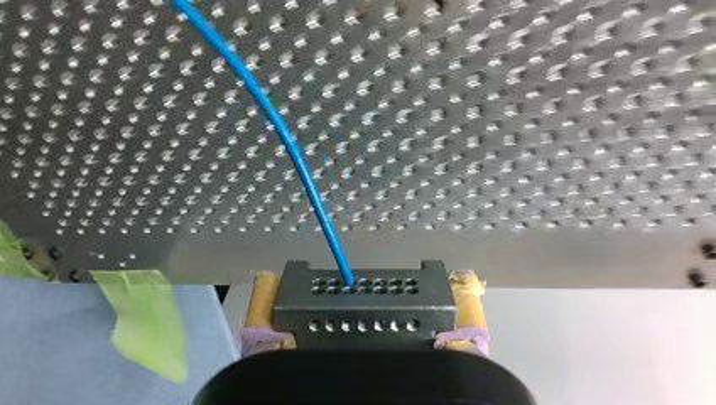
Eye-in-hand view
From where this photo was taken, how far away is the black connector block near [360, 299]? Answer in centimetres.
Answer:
11.4 centimetres
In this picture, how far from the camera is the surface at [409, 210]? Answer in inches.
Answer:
13.6 inches
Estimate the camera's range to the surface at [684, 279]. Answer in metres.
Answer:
0.354 metres
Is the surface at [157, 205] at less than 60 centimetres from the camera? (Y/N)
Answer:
Y
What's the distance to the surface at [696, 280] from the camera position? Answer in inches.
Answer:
13.9 inches
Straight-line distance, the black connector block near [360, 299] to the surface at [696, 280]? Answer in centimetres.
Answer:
33.5 centimetres
